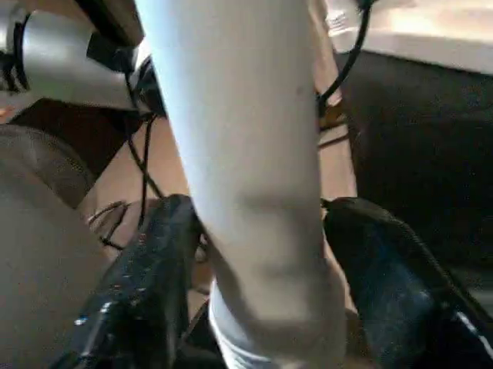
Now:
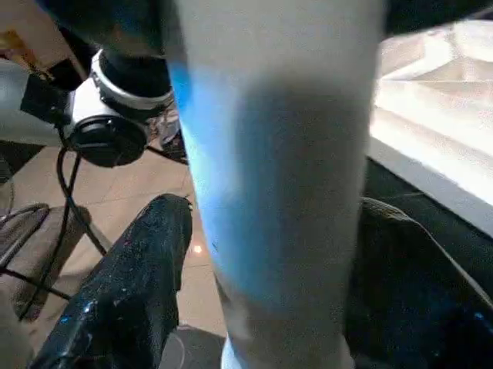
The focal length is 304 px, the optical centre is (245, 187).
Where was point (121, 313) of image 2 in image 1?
on the gripper
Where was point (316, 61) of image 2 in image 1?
out of view
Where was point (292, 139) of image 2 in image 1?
out of view
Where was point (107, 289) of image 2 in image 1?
on the gripper
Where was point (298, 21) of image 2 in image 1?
out of view
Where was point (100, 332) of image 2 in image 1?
on the gripper
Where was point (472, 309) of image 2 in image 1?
on the gripper
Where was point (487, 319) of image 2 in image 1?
on the gripper
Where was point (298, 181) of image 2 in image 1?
out of view
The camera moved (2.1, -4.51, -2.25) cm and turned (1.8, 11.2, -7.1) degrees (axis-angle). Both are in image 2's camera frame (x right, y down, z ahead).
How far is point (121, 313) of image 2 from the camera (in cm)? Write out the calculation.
In image 1: it moves with the camera, so can't triangulate
Depth by eye ≈ 5.3 cm
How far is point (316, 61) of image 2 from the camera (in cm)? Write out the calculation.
In image 1: out of view, so can't triangulate
Depth by eye ≈ 4.5 cm
